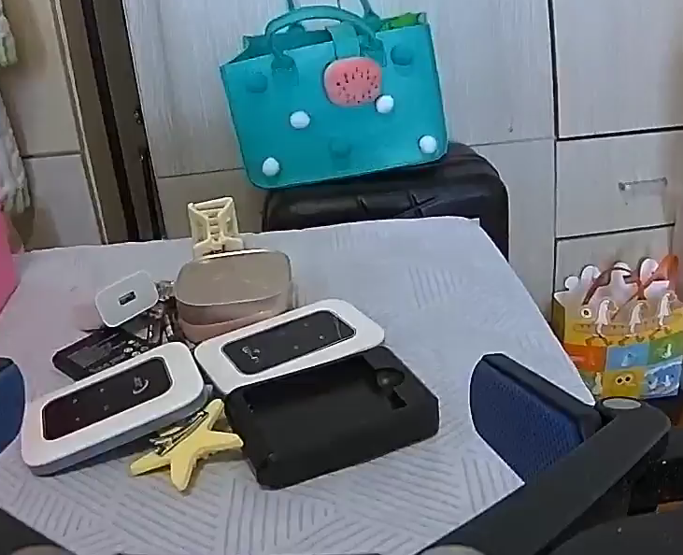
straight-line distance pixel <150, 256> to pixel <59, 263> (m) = 0.077
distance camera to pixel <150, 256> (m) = 0.523
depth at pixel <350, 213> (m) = 0.967
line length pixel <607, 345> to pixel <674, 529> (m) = 1.217
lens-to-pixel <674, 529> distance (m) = 0.063
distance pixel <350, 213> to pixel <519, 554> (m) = 0.911
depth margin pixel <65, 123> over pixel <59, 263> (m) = 0.719
